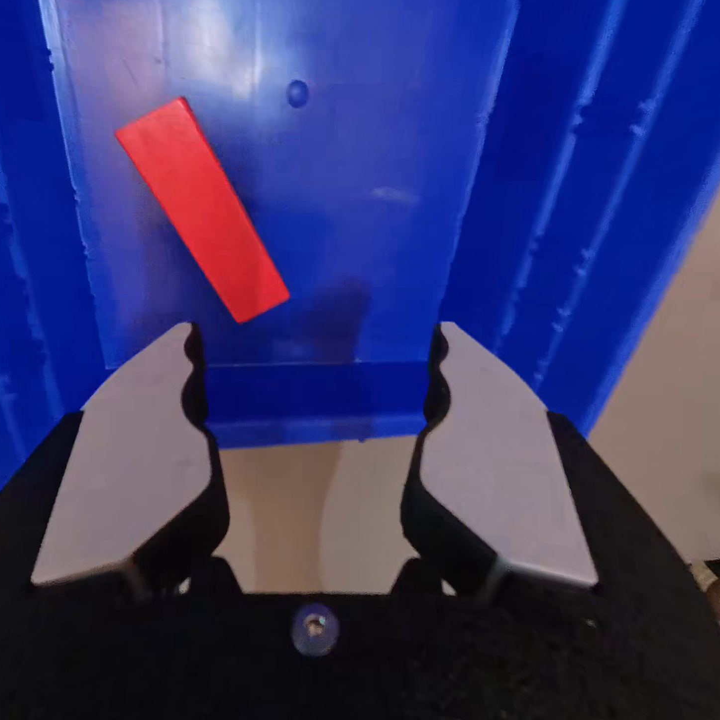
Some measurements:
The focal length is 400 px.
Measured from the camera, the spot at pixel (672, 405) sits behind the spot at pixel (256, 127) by 0.200 m.
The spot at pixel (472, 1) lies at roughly 0.171 m from the camera.
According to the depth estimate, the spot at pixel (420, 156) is 0.194 m from the camera.
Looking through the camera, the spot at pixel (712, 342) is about 0.338 m away.
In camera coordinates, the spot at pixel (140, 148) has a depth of 0.142 m.
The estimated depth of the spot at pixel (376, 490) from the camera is 0.309 m.
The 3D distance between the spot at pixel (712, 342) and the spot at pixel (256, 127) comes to 0.366 m.
